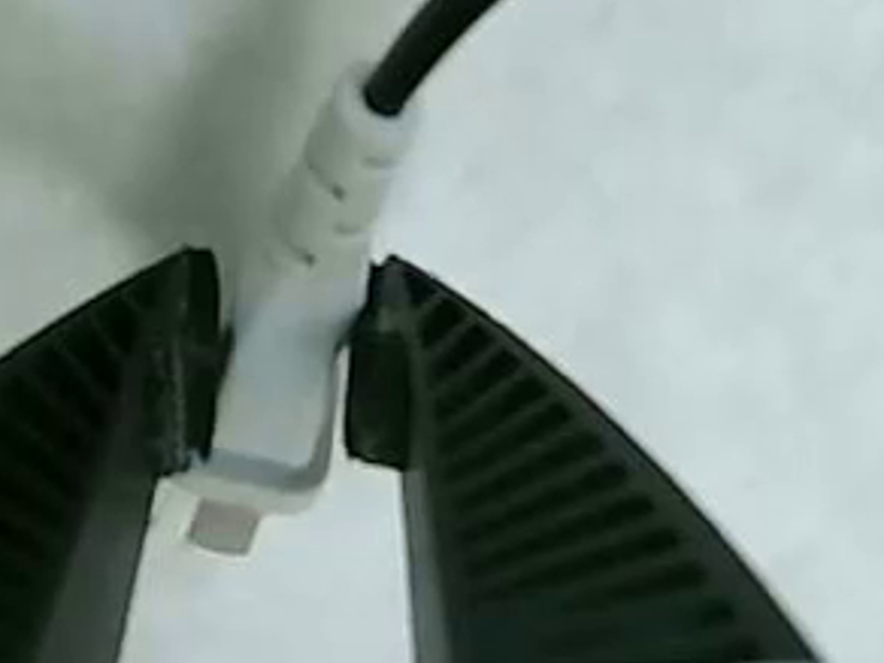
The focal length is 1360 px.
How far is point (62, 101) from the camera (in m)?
0.119
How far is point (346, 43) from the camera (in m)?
0.115
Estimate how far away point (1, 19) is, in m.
0.115
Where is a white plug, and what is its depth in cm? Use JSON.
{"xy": [301, 270], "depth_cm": 11.7}
